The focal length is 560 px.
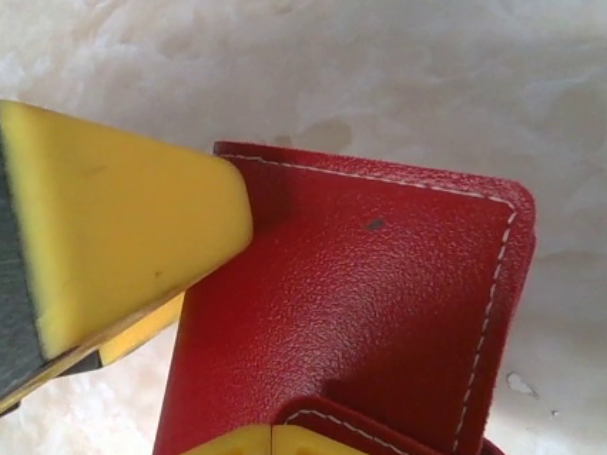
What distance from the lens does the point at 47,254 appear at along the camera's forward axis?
69mm

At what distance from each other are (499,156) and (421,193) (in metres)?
0.139

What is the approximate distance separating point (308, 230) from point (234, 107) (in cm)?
19.6

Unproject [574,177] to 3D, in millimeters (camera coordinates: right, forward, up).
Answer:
(96, 205, 18)

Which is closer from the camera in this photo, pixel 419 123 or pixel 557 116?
pixel 557 116

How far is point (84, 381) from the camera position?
0.971 feet

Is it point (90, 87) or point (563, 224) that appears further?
point (90, 87)

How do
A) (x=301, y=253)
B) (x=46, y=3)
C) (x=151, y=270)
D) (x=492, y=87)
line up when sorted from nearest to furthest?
(x=151, y=270) < (x=301, y=253) < (x=492, y=87) < (x=46, y=3)

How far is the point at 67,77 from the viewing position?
35.3 cm

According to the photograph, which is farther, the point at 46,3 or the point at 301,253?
the point at 46,3

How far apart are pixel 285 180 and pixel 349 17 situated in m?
0.182

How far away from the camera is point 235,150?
0.113 metres

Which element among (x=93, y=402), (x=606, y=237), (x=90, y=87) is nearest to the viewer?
(x=606, y=237)

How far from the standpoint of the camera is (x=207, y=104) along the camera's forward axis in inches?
11.51

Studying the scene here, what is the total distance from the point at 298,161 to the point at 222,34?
21.7 centimetres

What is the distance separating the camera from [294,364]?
0.101 m

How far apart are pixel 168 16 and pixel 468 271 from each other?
282 millimetres

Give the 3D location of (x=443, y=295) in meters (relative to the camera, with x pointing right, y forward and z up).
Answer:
(0.023, 0.092, -0.011)

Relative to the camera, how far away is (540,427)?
0.636 ft

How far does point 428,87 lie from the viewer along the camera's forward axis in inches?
9.35

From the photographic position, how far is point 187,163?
8.8 centimetres

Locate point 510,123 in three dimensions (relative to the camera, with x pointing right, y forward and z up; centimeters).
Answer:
(7.9, 21.9, 3.9)
